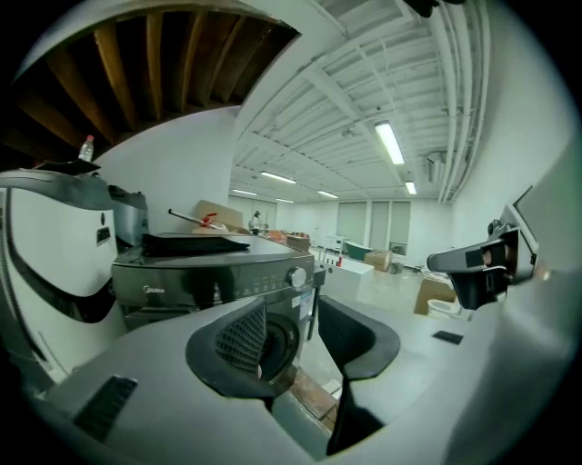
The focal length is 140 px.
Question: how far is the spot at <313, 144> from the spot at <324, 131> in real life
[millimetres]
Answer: 567 millimetres.

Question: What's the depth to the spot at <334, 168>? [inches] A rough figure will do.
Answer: 150 inches.

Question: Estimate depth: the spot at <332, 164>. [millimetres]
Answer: 3615 millimetres.

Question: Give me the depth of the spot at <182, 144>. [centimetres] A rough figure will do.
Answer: 127 centimetres.

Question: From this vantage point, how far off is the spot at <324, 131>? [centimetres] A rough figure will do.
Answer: 221 centimetres.

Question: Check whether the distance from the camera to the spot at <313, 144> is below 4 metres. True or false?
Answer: True.

